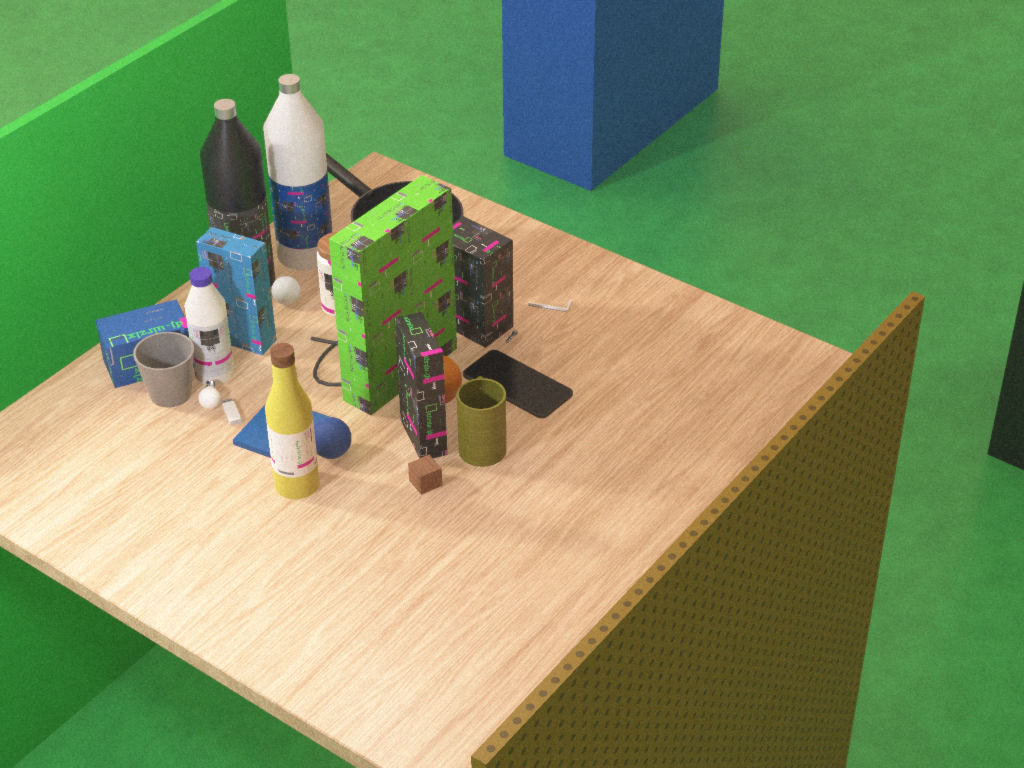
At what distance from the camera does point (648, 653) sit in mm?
2258

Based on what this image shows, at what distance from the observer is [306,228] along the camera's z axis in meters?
2.84

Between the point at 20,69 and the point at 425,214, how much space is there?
2893mm

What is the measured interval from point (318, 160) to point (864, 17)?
113.14 inches

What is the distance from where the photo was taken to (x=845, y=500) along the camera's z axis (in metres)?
2.66

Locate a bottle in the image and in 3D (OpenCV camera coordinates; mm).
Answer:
(297, 176), at (-316, -306, 2774)

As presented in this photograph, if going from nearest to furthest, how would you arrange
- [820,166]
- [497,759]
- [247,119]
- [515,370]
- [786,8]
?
[497,759]
[515,370]
[247,119]
[820,166]
[786,8]

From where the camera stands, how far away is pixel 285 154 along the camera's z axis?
275.0cm

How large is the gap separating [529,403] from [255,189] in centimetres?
51.2

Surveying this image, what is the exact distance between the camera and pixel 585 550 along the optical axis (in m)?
2.42

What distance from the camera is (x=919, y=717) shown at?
3.36 m

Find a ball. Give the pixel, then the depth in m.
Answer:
(332, 437), 2.522 m

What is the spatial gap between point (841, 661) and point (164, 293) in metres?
1.25

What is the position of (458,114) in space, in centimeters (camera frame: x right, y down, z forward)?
(-13.9, -70.0, 489.4)

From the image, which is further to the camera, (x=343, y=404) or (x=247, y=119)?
(x=247, y=119)

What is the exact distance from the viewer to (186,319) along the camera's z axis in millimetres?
2628

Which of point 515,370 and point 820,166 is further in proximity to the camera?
point 820,166

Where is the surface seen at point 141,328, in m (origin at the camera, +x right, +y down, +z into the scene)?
(-0.523, -0.078, 2.660)

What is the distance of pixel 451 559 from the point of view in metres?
2.41
